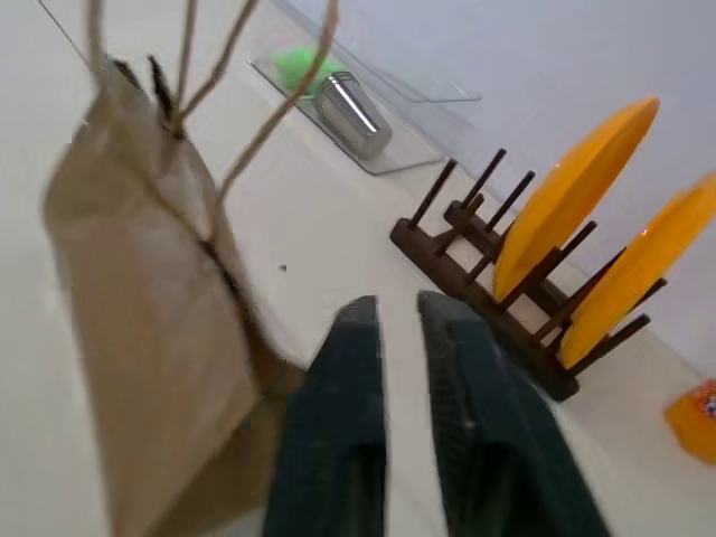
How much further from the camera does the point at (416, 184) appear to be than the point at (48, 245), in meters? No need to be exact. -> 0.25 metres
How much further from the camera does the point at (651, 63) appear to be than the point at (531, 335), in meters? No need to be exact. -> 0.06 metres
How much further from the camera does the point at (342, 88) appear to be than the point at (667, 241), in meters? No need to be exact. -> 0.22 metres
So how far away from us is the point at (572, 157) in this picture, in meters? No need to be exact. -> 0.31 metres
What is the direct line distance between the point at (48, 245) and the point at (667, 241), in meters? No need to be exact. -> 0.38 metres
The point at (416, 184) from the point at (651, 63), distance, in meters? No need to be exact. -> 0.26 metres
